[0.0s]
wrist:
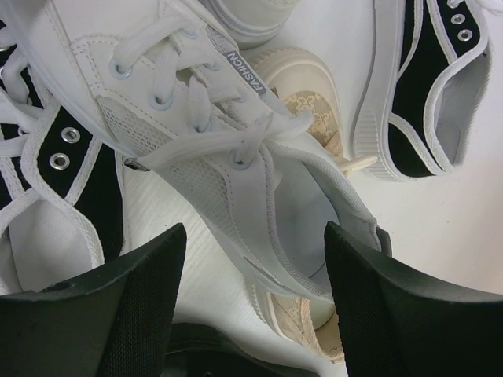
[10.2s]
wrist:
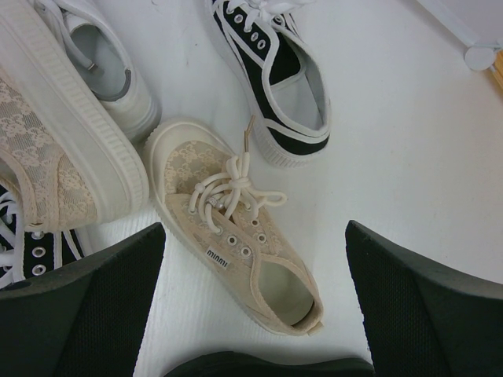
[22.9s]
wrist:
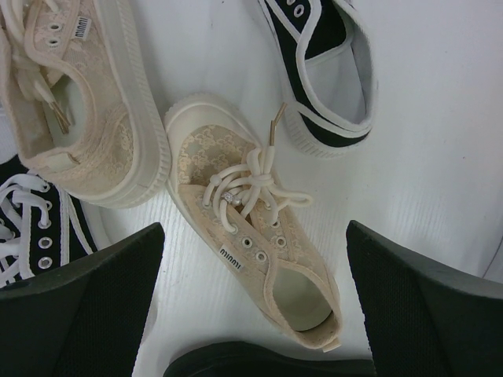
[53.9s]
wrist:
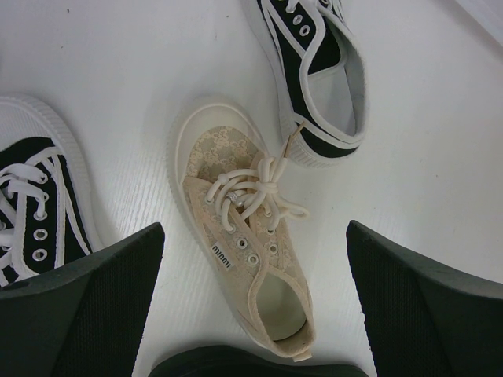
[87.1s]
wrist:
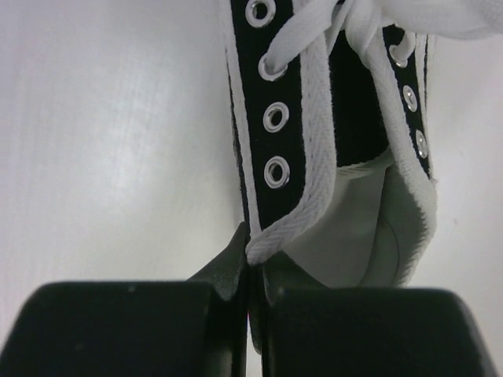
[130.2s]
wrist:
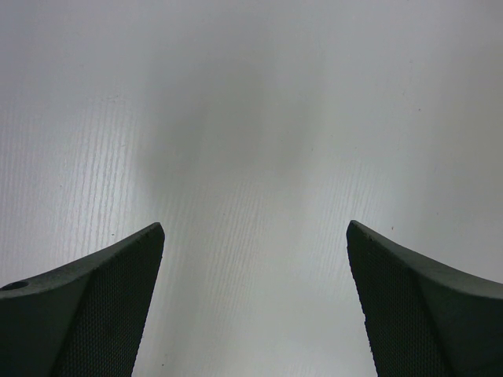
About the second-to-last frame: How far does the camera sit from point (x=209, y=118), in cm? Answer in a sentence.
The depth of point (x=209, y=118) is 16.0 centimeters.
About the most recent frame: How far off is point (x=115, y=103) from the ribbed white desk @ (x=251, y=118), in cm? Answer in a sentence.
The segment joining the ribbed white desk @ (x=251, y=118) and point (x=115, y=103) has a length of 11.7 centimeters.
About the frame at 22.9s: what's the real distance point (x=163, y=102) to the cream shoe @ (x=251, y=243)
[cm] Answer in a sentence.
The straight-line distance between point (x=163, y=102) and the cream shoe @ (x=251, y=243) is 16.1 centimeters.
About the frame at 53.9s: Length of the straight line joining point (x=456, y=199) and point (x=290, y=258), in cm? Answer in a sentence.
The distance separating point (x=456, y=199) and point (x=290, y=258) is roughly 25.3 centimeters.
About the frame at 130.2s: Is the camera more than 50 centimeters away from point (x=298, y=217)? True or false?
False
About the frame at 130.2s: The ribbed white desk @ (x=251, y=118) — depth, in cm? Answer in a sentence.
Looking through the camera, the ribbed white desk @ (x=251, y=118) is about 28.6 centimeters away.
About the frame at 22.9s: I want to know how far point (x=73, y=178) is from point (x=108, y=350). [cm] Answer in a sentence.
Point (x=108, y=350) lies at a distance from point (x=73, y=178) of about 12.7 centimeters.
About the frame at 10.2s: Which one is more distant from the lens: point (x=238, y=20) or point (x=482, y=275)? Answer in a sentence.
Of point (x=238, y=20) and point (x=482, y=275), the one farther from the camera is point (x=482, y=275).
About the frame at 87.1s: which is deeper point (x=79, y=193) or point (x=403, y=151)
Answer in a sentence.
For point (x=79, y=193) versus point (x=403, y=151), the deeper object is point (x=79, y=193).
